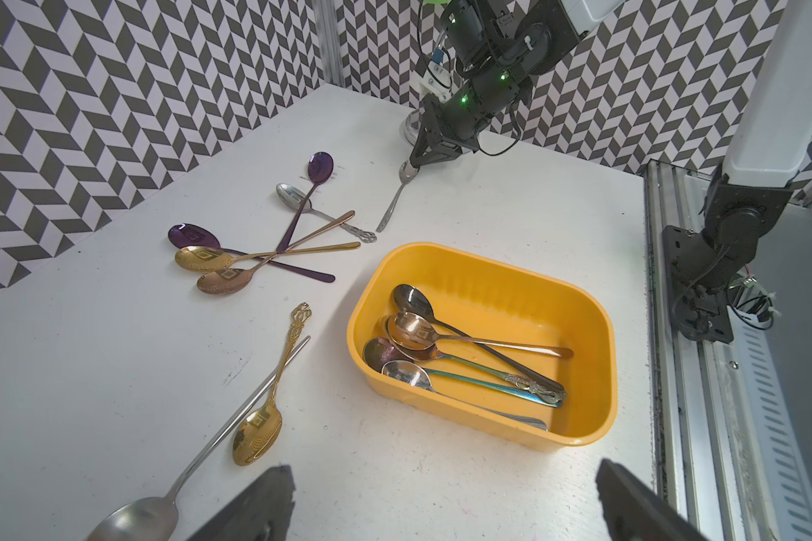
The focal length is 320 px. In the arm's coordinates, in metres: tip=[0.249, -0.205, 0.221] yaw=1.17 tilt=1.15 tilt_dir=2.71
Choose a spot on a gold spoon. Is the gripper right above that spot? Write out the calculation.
Gold spoon: at (259, 429)
Spot straight below the gripper: (411, 531)
Gap right in the image: about -0.135 m
Gap up in the image: about 0.067 m
Image right, in the arm's axes = (cos(yaw), sin(yaw)) = (cos(1.17), sin(1.17)) = (0.390, 0.921)
Image up, in the arm's axes = (-sin(yaw), cos(yaw)) = (-0.921, 0.390)
Move = gap right * image right + gap up * image up = -0.135 * (0.390, 0.921) + 0.067 * (-0.921, 0.390) = (-0.114, -0.098) m
Target = tip + move = (0.249, -0.205) + (-0.114, -0.098) = (0.135, -0.303) m
Distance to move = sqrt((-0.114)^2 + (-0.098)^2) = 0.150 m
Lined up (within 0.02 m)? 0.150 >= 0.02, so no
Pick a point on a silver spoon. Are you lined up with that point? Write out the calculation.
Silver spoon: at (135, 530)
Spot straight below the gripper: (411, 531)
Gap right in the image: about -0.213 m
Gap up in the image: about 0.000 m
Image right, in the arm's axes = (cos(yaw), sin(yaw)) = (cos(1.17), sin(1.17)) = (0.390, 0.921)
Image up, in the arm's axes = (-sin(yaw), cos(yaw)) = (-0.921, 0.390)
Move = gap right * image right + gap up * image up = -0.213 * (0.390, 0.921) + 0.000 * (-0.921, 0.390) = (-0.083, -0.196) m
Target = tip + move = (0.249, -0.205) + (-0.083, -0.196) = (0.166, -0.401) m
Distance to move = sqrt((-0.083)^2 + (-0.196)^2) = 0.213 m
Lined up (within 0.02 m)? 0.213 >= 0.02, so no
